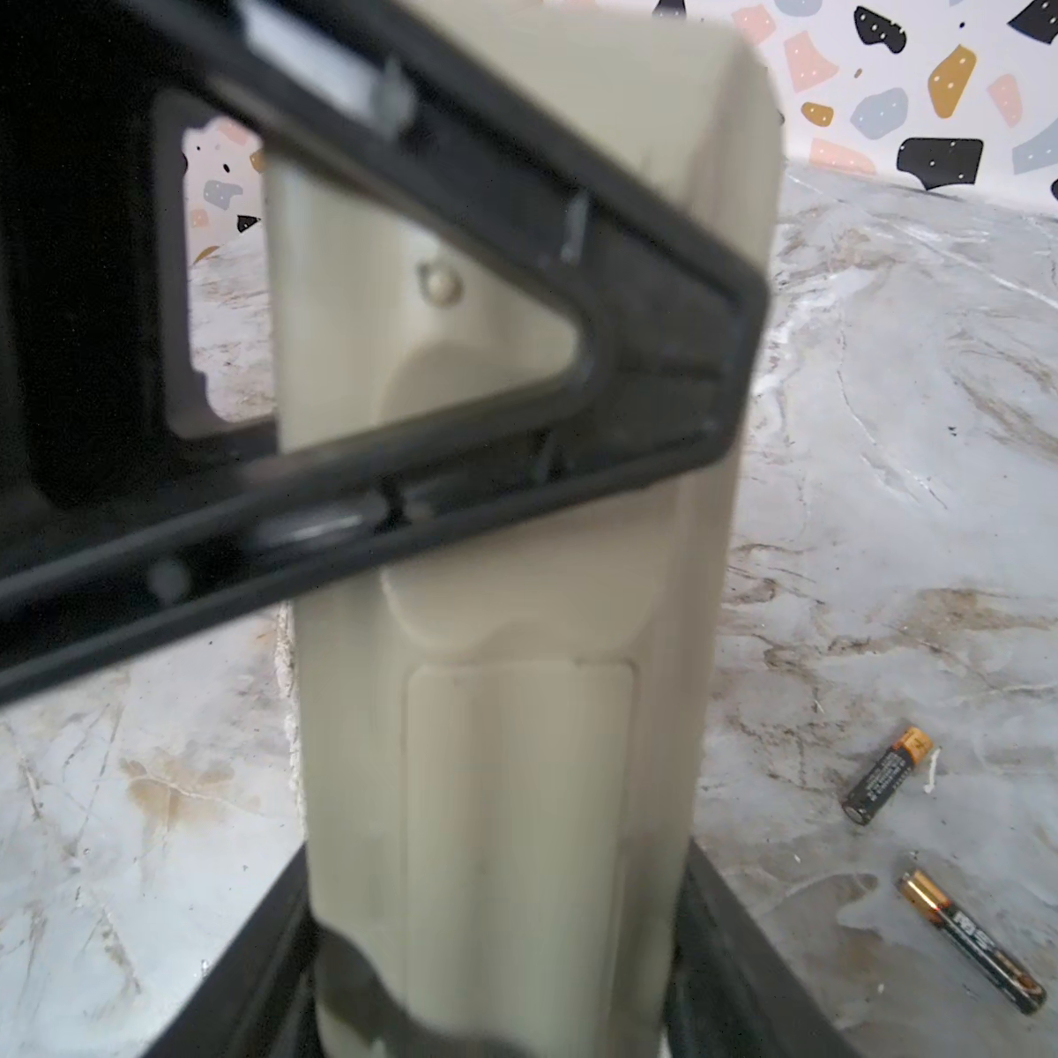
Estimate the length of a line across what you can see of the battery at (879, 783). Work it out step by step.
Physical span ≈ 4.5 cm
Opposite edges: (849, 816), (925, 733)
Span in pixels = √((925 - 849)² + (816 - 733)²) = 113 px
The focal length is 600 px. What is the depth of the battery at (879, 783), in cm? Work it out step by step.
Depth = focal length · physical span / span in pixels = 600 · 4.5 / 113 = 23.9 cm
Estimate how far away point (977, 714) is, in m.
0.243
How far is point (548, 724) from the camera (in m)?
0.063
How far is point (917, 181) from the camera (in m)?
0.481
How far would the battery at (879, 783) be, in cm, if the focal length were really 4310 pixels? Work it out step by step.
Depth = focal length · physical span / span in pixels = 4310 · 4.5 / 113 = 171.6 cm
